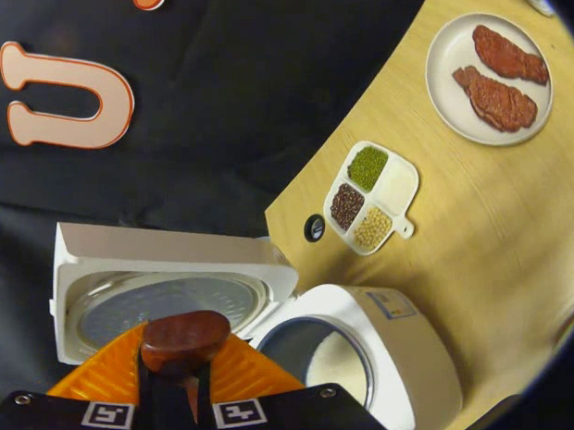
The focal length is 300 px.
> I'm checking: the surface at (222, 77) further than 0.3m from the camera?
Yes
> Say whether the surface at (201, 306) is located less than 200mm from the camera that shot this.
No
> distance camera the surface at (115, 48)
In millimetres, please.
The surface at (115, 48) sits about 376mm away.
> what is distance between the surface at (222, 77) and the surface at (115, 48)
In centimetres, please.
approx 21.0cm
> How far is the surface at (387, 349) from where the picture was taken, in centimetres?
Maybe 21.9cm.
